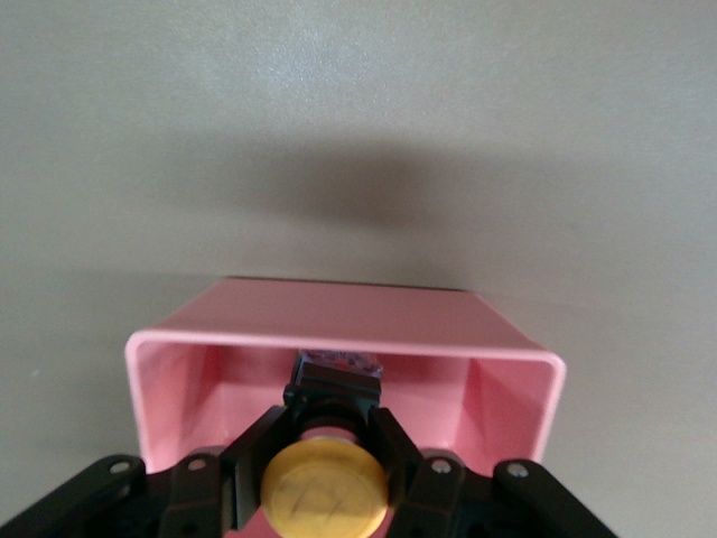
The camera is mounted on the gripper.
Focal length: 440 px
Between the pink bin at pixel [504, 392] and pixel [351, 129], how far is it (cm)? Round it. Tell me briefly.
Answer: Straight-line distance, pixel [351, 129] to the pink bin at pixel [504, 392]: 13 cm.
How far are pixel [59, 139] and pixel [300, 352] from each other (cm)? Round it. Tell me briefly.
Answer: The direct distance between pixel [59, 139] and pixel [300, 352] works out to 14 cm.
